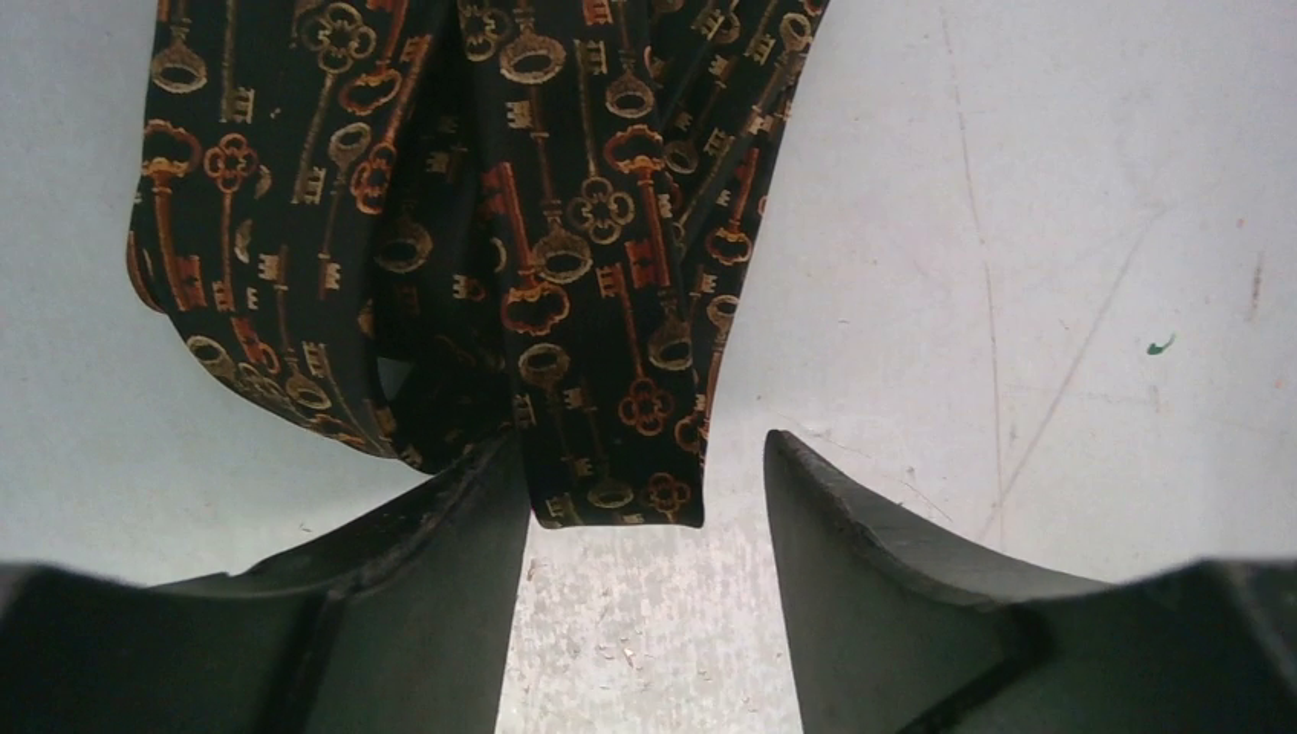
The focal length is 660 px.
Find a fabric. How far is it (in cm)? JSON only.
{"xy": [456, 179], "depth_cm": 11.3}
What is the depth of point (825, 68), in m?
0.174
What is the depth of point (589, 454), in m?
0.124
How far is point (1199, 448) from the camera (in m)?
0.237
